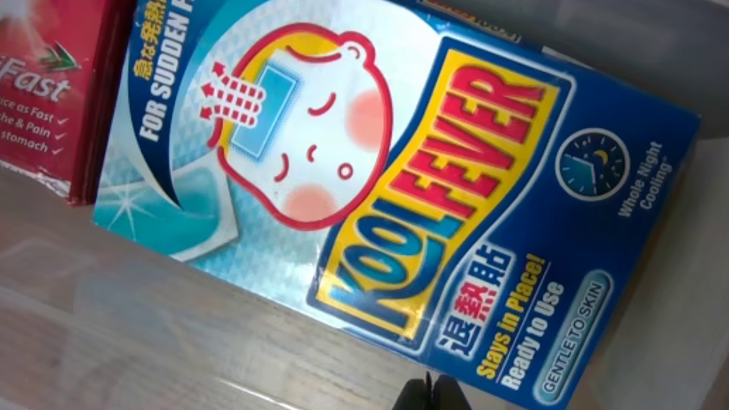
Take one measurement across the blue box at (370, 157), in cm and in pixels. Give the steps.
Physical span ≈ 17.0 cm
Opposite edges: (127, 54), (632, 268)
Span in pixels = √((632 - 127)² + (268 - 54)²) = 548 px
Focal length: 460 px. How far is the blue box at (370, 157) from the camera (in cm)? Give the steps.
Distance = focal length · physical span / span in pixels = 460 · 17.0 / 548 = 14.3 cm
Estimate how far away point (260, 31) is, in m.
0.14
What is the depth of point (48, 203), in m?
0.19
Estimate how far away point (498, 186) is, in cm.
13.7
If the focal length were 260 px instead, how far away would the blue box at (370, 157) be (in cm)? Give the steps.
Distance = focal length · physical span / span in pixels = 260 · 17.0 / 548 = 8.1 cm
